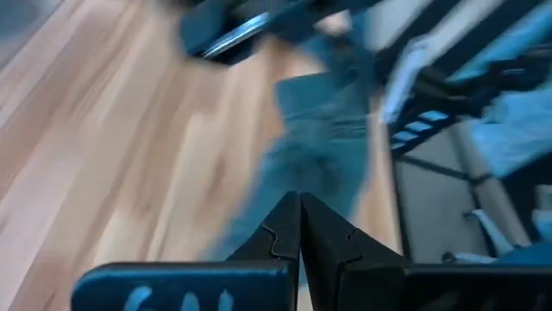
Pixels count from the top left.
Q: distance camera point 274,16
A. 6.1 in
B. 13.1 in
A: A
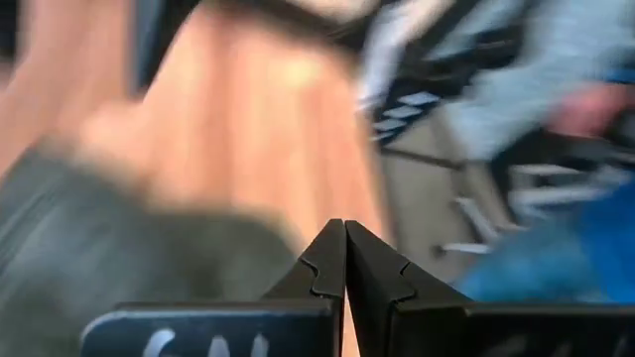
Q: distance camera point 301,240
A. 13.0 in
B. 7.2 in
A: A
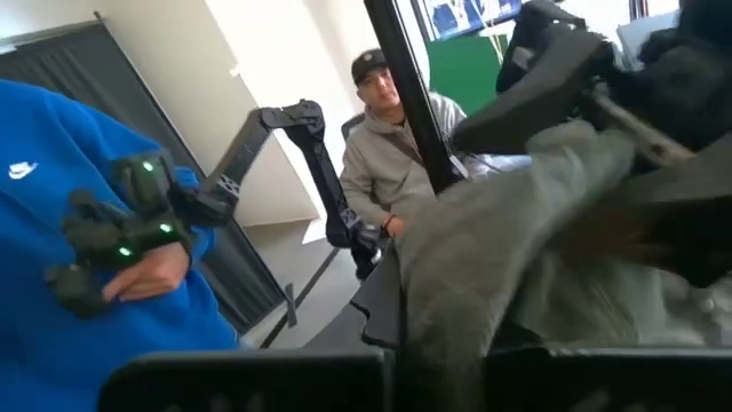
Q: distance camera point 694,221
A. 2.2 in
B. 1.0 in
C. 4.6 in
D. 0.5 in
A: C
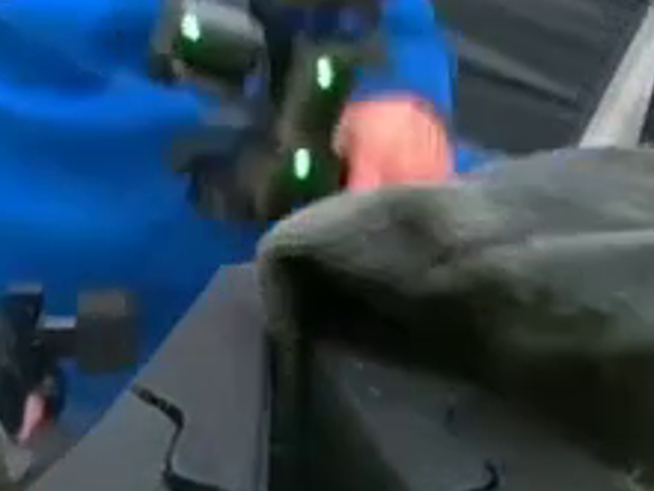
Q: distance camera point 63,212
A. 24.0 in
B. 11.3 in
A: A
